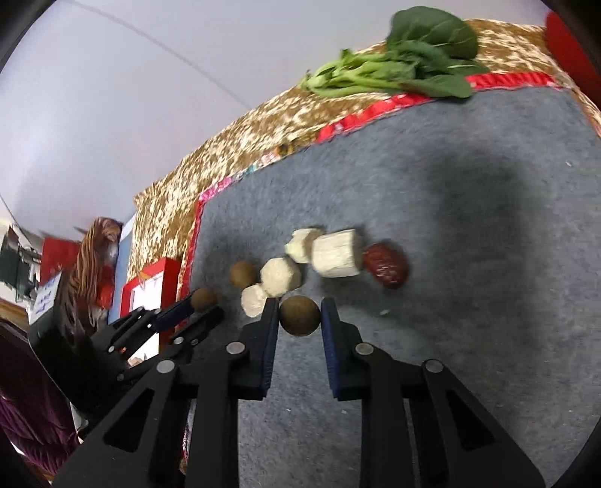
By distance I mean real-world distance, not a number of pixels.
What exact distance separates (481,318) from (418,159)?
0.330 feet

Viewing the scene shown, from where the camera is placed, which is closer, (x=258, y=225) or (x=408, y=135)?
(x=408, y=135)

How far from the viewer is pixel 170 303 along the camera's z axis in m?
0.23

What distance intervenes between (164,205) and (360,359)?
0.41m

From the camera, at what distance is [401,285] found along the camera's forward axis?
11.6cm

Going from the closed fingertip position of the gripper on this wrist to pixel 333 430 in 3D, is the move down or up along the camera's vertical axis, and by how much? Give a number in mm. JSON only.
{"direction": "down", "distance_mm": 74}

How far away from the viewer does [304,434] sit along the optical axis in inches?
4.55

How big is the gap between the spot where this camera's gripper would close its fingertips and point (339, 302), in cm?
2.7

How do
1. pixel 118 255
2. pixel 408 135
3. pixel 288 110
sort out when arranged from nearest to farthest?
pixel 408 135, pixel 288 110, pixel 118 255

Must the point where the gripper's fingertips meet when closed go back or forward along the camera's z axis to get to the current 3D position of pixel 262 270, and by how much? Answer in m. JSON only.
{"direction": "forward", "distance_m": 0.034}

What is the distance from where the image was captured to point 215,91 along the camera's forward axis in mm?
248

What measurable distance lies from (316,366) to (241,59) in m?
0.32

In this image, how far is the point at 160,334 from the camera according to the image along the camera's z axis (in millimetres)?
211

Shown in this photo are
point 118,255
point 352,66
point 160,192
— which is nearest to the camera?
point 352,66

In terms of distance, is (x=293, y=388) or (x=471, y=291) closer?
(x=471, y=291)

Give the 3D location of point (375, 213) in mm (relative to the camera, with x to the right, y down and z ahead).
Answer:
(48, -22, 138)

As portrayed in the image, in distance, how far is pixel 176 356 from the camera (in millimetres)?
135

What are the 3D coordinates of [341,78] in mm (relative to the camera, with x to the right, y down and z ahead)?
(40, -161, 173)

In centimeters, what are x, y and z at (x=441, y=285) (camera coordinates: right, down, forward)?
(7.7, 2.0, 10.6)

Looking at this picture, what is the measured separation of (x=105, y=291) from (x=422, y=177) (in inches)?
33.90

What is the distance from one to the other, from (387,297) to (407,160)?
0.281ft

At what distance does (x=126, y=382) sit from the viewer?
109 millimetres

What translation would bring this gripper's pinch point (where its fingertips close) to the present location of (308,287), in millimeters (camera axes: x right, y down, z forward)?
(6, -10, 27)

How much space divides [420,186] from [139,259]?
0.50 meters

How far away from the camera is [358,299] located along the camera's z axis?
0.13 m

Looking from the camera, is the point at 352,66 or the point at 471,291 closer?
the point at 471,291

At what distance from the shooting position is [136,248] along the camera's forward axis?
438mm
